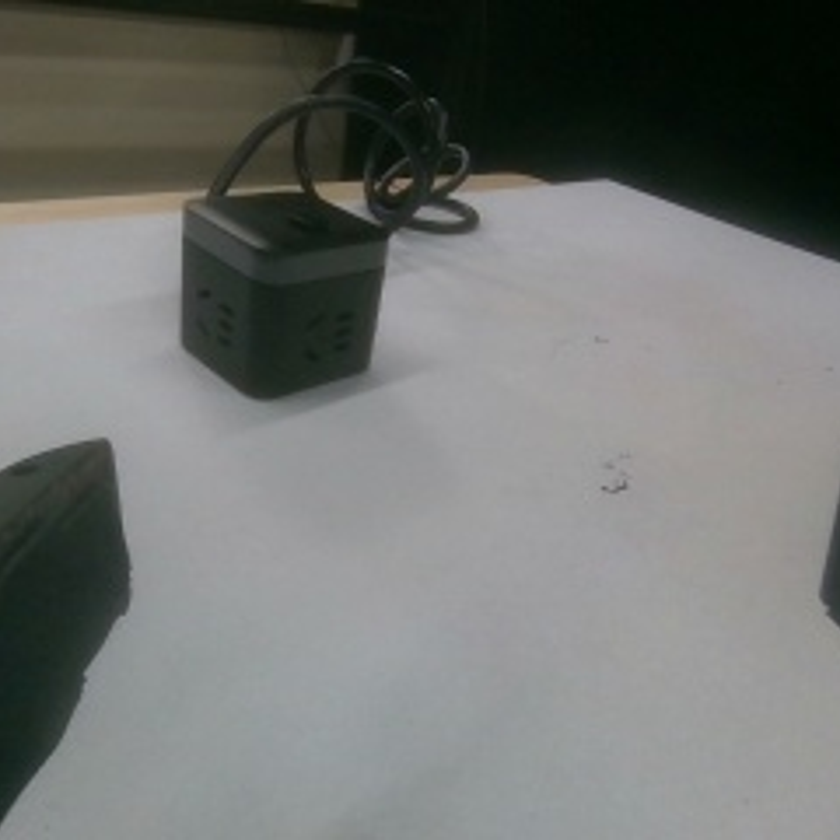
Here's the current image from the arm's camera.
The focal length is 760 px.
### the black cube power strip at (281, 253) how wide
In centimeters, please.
7.3 centimeters

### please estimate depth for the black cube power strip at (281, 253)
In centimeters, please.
24.9 centimeters

